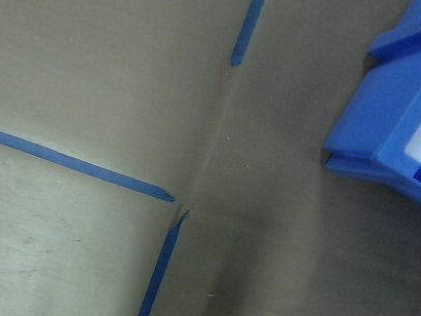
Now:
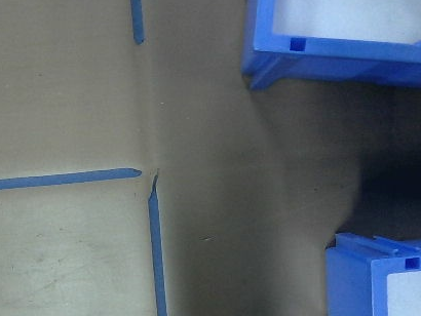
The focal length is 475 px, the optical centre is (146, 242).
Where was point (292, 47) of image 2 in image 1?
[416, 175]
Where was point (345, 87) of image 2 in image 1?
[416, 207]
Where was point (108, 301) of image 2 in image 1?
[81, 313]
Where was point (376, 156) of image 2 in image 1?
[411, 286]
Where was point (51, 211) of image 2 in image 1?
[61, 197]
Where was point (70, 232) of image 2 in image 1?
[72, 227]
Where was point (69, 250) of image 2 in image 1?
[62, 245]
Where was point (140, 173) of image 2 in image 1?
[172, 200]
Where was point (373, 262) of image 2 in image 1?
out of view
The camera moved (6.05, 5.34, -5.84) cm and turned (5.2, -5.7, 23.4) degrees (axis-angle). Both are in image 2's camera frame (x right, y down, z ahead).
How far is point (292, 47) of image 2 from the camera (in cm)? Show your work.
In image 1: (416, 175)
Lens distortion: small
Without the rotation = (416, 175) rotated by (-5.2, 5.7, -23.4) degrees = (432, 100)
Shift in x = 432 - 292 = 140 px
Pixels from centre = 432 - 146 = 286 px
Depth = (focal length * move right - pixels from centre * move ahead) / shift = (475 * 6.05 - 286 * (-5.84)) / 140 = (2873.75 - (-1670.24)) / 140 = 4543.99 / 140 = 32.5 cm
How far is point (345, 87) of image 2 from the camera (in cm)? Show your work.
In image 1: (416, 207)
Lens distortion: small
Without the rotation = (416, 207) rotated by (-5.2, 5.7, -23.4) degrees = (447, 129)
Shift in x = 447 - 345 = 102 px
Pixels from centre = 447 - 146 = 301 px
Depth = (focal length * move right - pixels from centre * move ahead) / shift = (475 * 6.05 - 301 * (-5.84)) / 102 = (2873.75 - (-1757.84)) / 102 = 4631.59 / 102 = 45.4 cm
